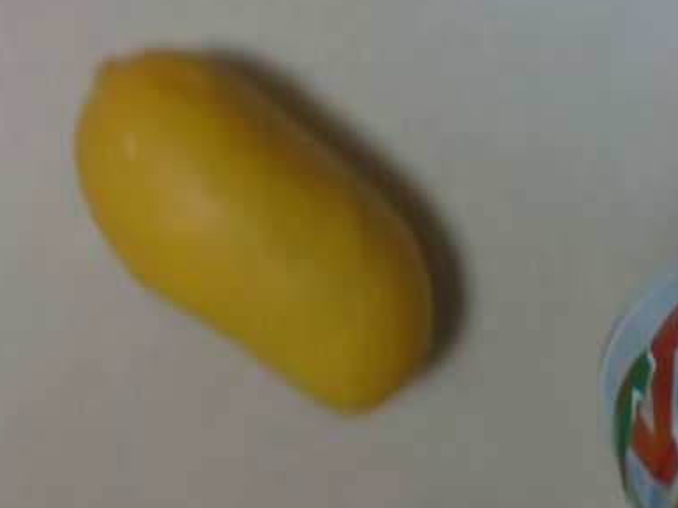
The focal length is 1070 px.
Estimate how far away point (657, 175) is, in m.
0.333
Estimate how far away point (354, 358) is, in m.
0.289
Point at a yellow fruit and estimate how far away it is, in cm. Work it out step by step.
Pixel: (242, 219)
Endpoints: (88, 102), (424, 354)
Span in pixels = √((424 - 88)² + (354 - 102)²) = 420 px
Actual span ≈ 11.3 cm
Depth = focal length × actual span / span in pixels = 1070 × 11.3 / 420 = 28.8 cm
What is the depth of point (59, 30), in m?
0.318
